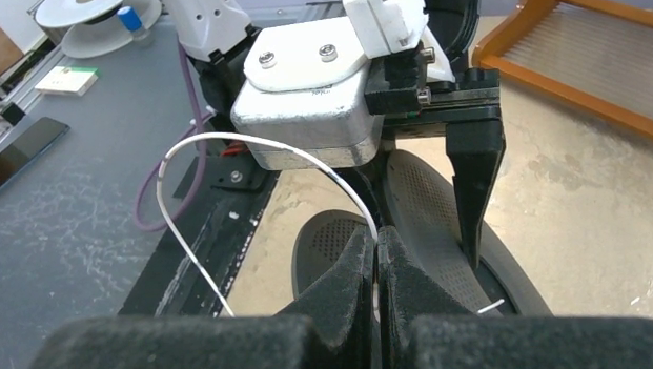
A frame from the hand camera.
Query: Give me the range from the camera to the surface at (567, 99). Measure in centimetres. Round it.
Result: I'd estimate 48 cm.
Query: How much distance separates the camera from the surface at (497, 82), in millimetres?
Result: Its depth is about 172 mm.
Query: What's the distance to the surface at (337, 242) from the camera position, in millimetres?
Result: Roughly 273 mm.
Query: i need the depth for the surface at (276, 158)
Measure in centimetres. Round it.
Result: It's 15 cm away.
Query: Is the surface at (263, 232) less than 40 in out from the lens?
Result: Yes
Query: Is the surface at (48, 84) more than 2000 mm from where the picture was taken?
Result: No
